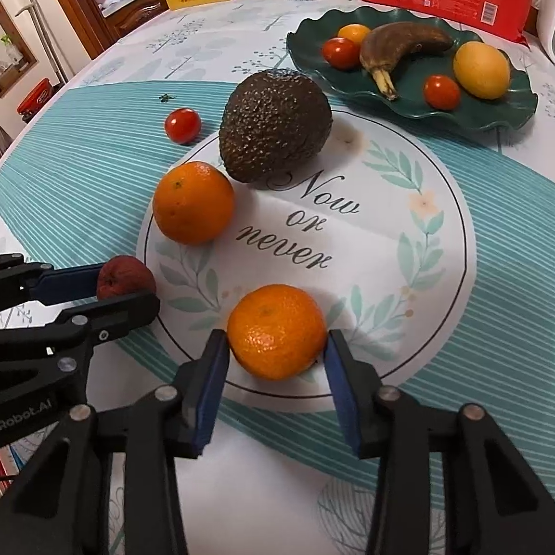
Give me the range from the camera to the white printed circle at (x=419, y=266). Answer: I'd say 13.9 cm.
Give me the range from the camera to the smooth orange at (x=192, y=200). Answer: I'd say 13.8 cm.
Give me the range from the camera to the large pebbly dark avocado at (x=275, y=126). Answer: I'd say 13.6 cm.
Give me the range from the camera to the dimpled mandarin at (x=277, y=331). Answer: I'd say 10.3 cm.
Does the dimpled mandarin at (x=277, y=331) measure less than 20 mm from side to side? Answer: No.
